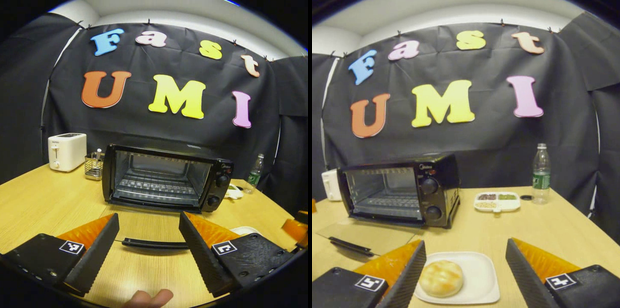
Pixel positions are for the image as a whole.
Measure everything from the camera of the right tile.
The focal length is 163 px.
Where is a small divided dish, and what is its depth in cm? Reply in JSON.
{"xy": [498, 201], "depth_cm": 54.0}
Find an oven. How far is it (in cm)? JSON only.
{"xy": [401, 191], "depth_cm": 63.3}
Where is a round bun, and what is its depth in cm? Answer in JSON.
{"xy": [441, 277], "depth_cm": 19.3}
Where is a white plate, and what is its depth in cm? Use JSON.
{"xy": [482, 287], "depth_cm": 20.2}
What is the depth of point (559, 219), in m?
0.387
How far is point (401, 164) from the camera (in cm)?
37.7
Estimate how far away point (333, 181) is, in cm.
61.3
